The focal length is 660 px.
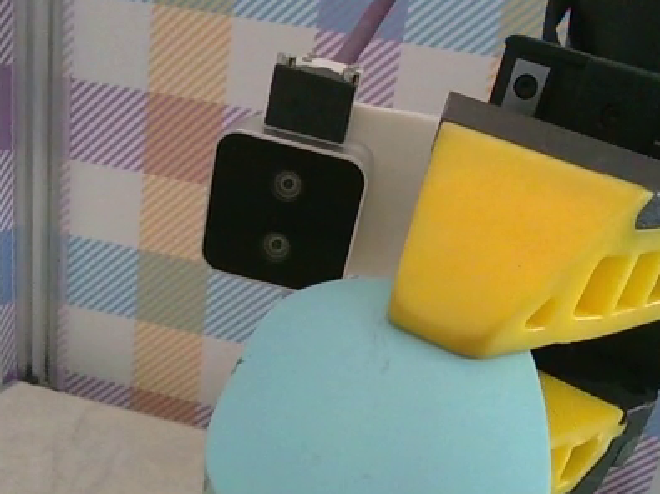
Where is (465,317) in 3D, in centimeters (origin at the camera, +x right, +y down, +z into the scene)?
(1.8, 0.9, 8.6)

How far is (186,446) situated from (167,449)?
0.064 feet

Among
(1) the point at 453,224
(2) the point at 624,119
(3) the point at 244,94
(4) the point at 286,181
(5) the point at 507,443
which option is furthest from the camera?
(3) the point at 244,94

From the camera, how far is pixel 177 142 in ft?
2.399

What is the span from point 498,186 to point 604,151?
0.027 m

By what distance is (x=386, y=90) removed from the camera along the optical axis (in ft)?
2.179

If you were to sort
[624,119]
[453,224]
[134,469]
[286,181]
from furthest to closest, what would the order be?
[134,469] → [286,181] → [624,119] → [453,224]

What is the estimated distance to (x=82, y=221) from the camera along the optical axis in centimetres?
77.7

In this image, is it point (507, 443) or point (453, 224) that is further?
point (453, 224)

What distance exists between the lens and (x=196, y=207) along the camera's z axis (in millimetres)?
742

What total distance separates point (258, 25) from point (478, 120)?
618 millimetres

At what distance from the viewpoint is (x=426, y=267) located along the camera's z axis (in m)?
0.090

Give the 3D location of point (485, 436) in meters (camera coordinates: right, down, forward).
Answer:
(0.018, 0.022, 0.073)

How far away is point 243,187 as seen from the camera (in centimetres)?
17.6

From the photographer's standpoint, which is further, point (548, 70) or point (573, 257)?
point (548, 70)

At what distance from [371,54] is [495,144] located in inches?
23.20

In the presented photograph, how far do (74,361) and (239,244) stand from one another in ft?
2.353

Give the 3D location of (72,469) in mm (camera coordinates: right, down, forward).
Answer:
(-240, 209, 613)

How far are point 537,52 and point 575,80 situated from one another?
0.038 feet

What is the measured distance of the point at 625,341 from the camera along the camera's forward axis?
14.7 centimetres

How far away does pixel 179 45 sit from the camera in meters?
0.708

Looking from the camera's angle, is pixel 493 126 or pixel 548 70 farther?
pixel 548 70

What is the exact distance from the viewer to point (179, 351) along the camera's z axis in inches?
30.93
